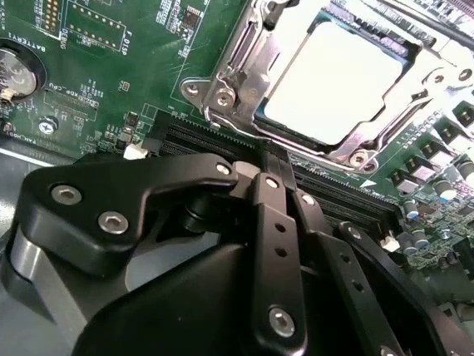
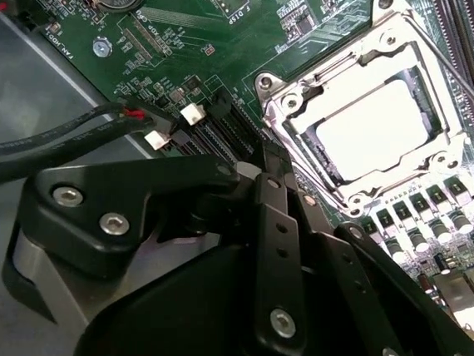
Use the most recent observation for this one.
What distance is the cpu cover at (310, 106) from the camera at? 14.4 cm
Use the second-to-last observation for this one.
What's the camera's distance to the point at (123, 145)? 15.5 cm
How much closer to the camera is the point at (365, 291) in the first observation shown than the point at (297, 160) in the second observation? 8.5 cm
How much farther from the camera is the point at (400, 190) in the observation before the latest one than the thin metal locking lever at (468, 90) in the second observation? 4.8 cm
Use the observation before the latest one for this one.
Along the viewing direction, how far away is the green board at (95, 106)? 14.1 cm
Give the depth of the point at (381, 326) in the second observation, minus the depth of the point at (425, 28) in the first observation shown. -4.2 cm
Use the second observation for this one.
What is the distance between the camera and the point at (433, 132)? 15.6 cm
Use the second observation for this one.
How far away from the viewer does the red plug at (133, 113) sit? 12.7 cm
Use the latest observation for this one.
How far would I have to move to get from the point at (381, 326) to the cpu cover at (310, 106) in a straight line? 9.7 cm
